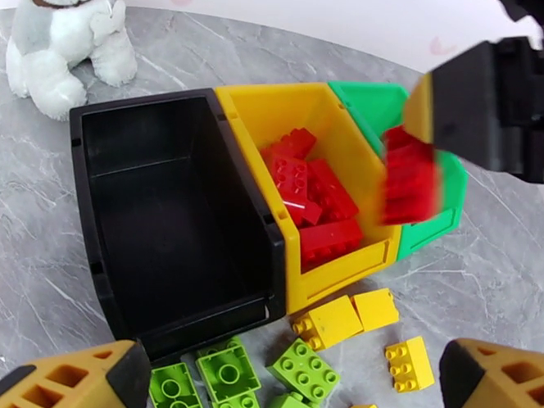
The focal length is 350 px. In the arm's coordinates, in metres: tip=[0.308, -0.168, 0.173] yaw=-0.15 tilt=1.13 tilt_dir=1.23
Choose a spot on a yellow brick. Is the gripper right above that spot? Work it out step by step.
Yellow brick: at (375, 308)
Where the gripper would land: (220, 381)
Gap right in the picture: about 0.125 m
Gap up in the picture: about 0.065 m
Picture right, in the arm's axes = (cos(yaw), sin(yaw)) = (cos(-0.15), sin(-0.15)) = (0.989, -0.149)
Picture up, in the arm's axes = (-sin(yaw), cos(yaw)) = (0.149, 0.989)
Move = gap right * picture right + gap up * picture up = 0.125 * (0.989, -0.149) + 0.065 * (0.149, 0.989) = (0.133, 0.046) m
Goal = tip + move = (0.308, -0.168) + (0.133, 0.046) = (0.441, -0.122) m
Length of the move = sqrt(0.133^2 + 0.046^2) = 0.141 m
Lined up (within 0.02 m)? 0.141 >= 0.02, so no
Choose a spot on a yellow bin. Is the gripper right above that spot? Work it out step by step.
Yellow bin: at (261, 113)
Where the gripper would land: (220, 381)
Gap right in the picture: about 0.009 m
Gap up in the picture: about 0.225 m
Picture right, in the arm's axes = (cos(yaw), sin(yaw)) = (cos(-0.15), sin(-0.15)) = (0.989, -0.149)
Picture up, in the arm's axes = (-sin(yaw), cos(yaw)) = (0.149, 0.989)
Move = gap right * picture right + gap up * picture up = 0.009 * (0.989, -0.149) + 0.225 * (0.149, 0.989) = (0.042, 0.221) m
Goal = tip + move = (0.308, -0.168) + (0.042, 0.221) = (0.350, 0.053) m
Length of the move = sqrt(0.042^2 + 0.221^2) = 0.225 m
Lined up (within 0.02 m)? 0.225 >= 0.02, so no
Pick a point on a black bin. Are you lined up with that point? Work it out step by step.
Black bin: at (184, 239)
Where the gripper would land: (220, 381)
Gap right in the picture: about -0.033 m
Gap up in the picture: about 0.112 m
Picture right, in the arm's axes = (cos(yaw), sin(yaw)) = (cos(-0.15), sin(-0.15)) = (0.989, -0.149)
Picture up, in the arm's axes = (-sin(yaw), cos(yaw)) = (0.149, 0.989)
Move = gap right * picture right + gap up * picture up = -0.033 * (0.989, -0.149) + 0.112 * (0.149, 0.989) = (-0.016, 0.116) m
Goal = tip + move = (0.308, -0.168) + (-0.016, 0.116) = (0.292, -0.052) m
Length of the move = sqrt((-0.016)^2 + 0.116^2) = 0.117 m
Lined up (within 0.02 m)? 0.117 >= 0.02, so no
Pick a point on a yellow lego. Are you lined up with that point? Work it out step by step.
Yellow lego: at (412, 372)
Where the gripper would land: (220, 381)
Gap right in the picture: about 0.162 m
Gap up in the picture: about 0.008 m
Picture right, in the arm's axes = (cos(yaw), sin(yaw)) = (cos(-0.15), sin(-0.15)) = (0.989, -0.149)
Picture up, in the arm's axes = (-sin(yaw), cos(yaw)) = (0.149, 0.989)
Move = gap right * picture right + gap up * picture up = 0.162 * (0.989, -0.149) + 0.008 * (0.149, 0.989) = (0.161, -0.016) m
Goal = tip + move = (0.308, -0.168) + (0.161, -0.016) = (0.469, -0.184) m
Length of the move = sqrt(0.161^2 + (-0.016)^2) = 0.162 m
Lined up (within 0.02 m)? 0.162 >= 0.02, so no
